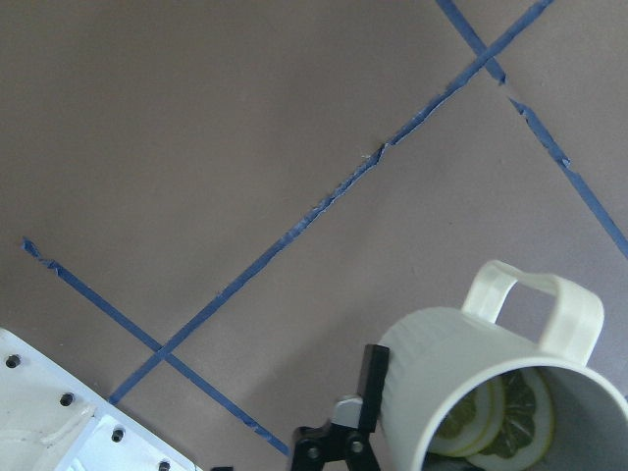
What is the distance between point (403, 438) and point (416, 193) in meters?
0.268

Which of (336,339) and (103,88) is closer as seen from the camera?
(103,88)

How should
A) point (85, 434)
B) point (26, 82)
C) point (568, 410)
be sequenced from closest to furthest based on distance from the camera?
point (568, 410) < point (26, 82) < point (85, 434)

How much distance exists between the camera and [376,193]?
0.406 meters

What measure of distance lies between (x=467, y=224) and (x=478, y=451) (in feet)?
0.793

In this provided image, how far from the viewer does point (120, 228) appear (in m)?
0.401

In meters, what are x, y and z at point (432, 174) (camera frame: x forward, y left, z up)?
(0.404, -0.104, 0.057)

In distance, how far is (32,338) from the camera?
1.406ft

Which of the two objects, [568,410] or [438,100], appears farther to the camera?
[438,100]

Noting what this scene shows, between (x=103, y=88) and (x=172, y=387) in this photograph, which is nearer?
(x=103, y=88)

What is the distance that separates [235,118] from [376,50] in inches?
4.99

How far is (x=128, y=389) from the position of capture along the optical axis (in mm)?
452

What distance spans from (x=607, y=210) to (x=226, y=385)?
40.3 cm

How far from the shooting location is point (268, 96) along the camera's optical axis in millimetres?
375

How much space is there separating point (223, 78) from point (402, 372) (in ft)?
0.917

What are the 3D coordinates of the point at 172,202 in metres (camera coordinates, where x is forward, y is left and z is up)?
(0.397, 0.124, 0.031)

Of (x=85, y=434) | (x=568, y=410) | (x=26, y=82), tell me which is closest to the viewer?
(x=568, y=410)

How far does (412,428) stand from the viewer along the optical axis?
0.169 metres

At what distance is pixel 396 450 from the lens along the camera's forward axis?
0.176 m

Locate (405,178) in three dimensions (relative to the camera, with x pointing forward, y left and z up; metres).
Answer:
(0.403, -0.081, 0.053)

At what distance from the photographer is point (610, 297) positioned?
454mm

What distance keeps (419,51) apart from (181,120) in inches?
7.99

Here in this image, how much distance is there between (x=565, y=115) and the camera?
0.395 meters
